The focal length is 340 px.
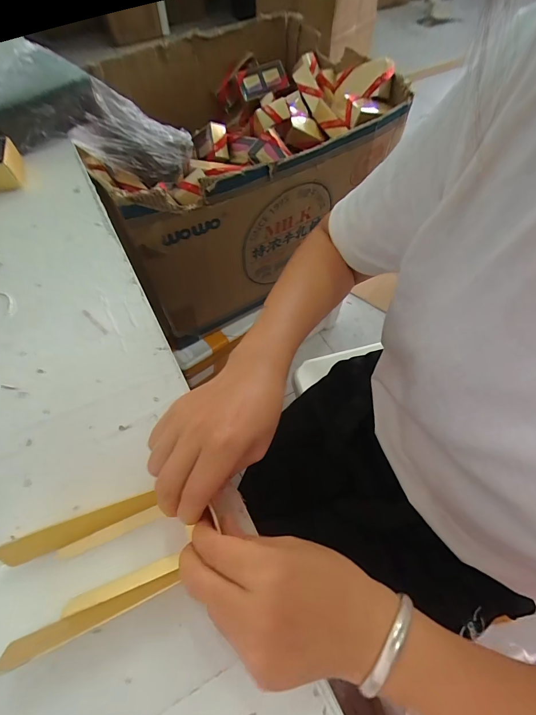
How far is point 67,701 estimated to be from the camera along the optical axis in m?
0.197

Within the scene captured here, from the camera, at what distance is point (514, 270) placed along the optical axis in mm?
200

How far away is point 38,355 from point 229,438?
218mm

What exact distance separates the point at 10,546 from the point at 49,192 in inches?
15.60

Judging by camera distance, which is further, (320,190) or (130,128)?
(320,190)

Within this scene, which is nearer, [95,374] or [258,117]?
[95,374]

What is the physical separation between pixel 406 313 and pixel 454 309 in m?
0.063

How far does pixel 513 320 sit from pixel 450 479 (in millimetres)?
151

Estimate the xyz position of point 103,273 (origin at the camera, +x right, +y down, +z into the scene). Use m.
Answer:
(-0.173, -0.089, 0.356)

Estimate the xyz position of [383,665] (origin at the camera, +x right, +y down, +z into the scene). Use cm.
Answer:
(6.1, 16.3, 17.8)

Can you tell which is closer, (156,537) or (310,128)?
(156,537)

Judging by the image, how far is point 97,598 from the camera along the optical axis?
217 mm

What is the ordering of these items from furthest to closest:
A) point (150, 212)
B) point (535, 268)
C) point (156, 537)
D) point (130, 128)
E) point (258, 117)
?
point (258, 117) → point (130, 128) → point (150, 212) → point (156, 537) → point (535, 268)

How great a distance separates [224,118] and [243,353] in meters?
0.908

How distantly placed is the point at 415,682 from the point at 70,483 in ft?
0.841

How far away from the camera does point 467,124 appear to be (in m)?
0.198

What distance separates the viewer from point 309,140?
66.7cm

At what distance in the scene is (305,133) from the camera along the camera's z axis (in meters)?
0.648

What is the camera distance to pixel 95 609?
0.213m

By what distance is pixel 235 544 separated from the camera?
188mm

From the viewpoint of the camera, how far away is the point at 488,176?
200 millimetres

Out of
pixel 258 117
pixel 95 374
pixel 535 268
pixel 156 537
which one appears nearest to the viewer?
pixel 535 268

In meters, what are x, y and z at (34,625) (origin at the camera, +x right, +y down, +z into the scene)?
(-0.146, 0.168, 0.210)
